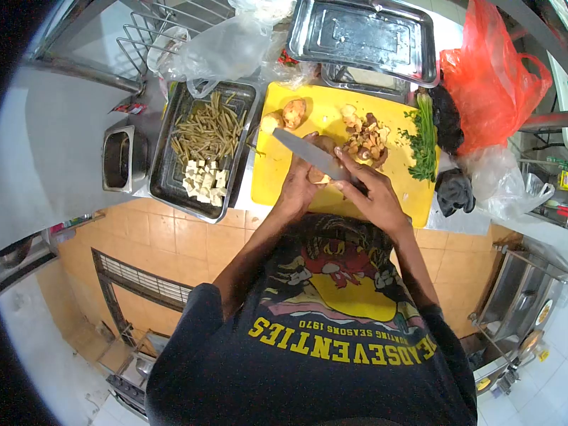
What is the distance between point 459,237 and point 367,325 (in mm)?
1587

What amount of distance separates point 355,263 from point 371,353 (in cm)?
17.2

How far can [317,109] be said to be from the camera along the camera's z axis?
1.486 ft

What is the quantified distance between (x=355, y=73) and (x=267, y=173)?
328 millimetres

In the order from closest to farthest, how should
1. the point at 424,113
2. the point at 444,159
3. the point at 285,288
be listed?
the point at 285,288, the point at 424,113, the point at 444,159

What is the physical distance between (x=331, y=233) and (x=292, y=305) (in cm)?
19.4

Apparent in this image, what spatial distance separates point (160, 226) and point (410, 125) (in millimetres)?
1730

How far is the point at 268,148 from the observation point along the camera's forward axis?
486 millimetres

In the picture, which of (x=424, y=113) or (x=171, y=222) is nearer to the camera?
(x=424, y=113)

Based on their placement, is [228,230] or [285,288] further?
[228,230]

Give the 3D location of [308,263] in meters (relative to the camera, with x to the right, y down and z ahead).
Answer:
(0.037, 0.080, 0.336)

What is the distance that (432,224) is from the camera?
0.48 metres

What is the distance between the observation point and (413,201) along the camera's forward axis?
464mm

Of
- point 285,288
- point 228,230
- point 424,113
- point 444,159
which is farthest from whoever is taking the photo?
point 228,230

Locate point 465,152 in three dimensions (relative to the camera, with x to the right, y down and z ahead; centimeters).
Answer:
(43.5, -15.3, 38.0)

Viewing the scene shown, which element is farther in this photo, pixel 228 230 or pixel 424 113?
pixel 228 230

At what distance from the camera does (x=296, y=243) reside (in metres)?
0.38

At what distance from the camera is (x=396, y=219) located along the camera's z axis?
315mm

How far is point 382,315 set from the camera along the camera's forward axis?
0.24 meters

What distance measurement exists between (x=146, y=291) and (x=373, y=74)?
245.1 cm

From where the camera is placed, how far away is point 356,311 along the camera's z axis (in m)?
0.24

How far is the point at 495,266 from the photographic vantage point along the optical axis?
121.1 centimetres

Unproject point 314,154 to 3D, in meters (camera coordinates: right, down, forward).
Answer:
(0.043, -0.086, 0.312)
